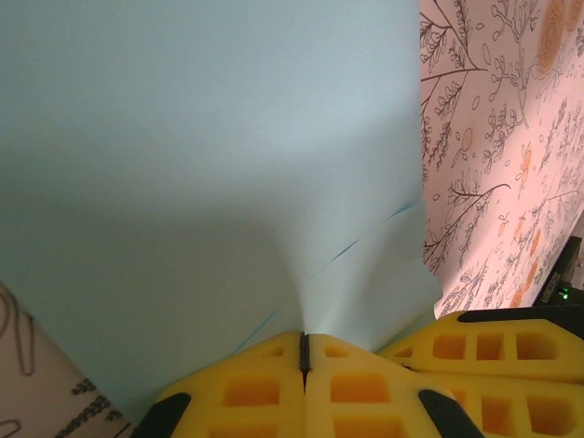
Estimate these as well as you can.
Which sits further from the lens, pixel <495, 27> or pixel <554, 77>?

pixel <554, 77>

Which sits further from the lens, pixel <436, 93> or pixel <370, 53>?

pixel <436, 93>

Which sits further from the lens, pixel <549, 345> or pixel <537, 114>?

pixel <537, 114>

